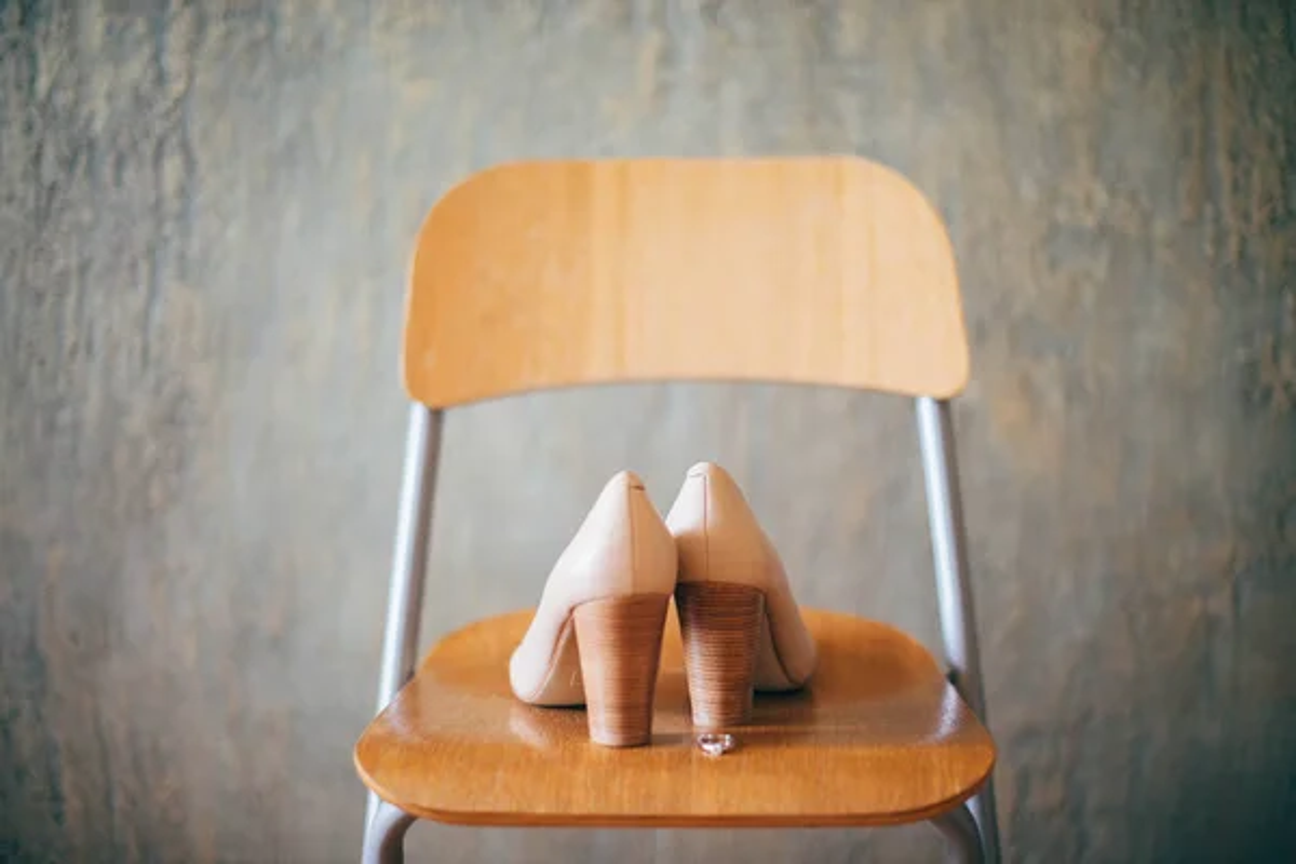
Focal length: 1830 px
[request] Width across the pair of high heels, please. I need it in m. Tell me briefly.
[reply] Around 0.167 meters, I'd say.
[request] Compared to 0.01 meters, is the metal chair leg at pixel (409,560) wider? Answer yes or no.
[reply] yes
[request] Which one is closer to the lens, the pair of high heels or the plywood chair back at pixel (681,279), in this image? Tell me briefly.
[reply] It looks like the pair of high heels is nearer.
[request] Quick check: the nude high heel shoe at pixel (603,618) wider than 0.1 meters? Answer yes or no.
[reply] no
[request] Measure the chair seat for me, longest side. I need it in m. Tell me briefly.
[reply] Around 0.351 meters, longest side.
[request] gripper aperture needed for the shoe heel at pixel (621,666)? I need it in m. Tell me briefly.
[reply] 0.041 meters wide.
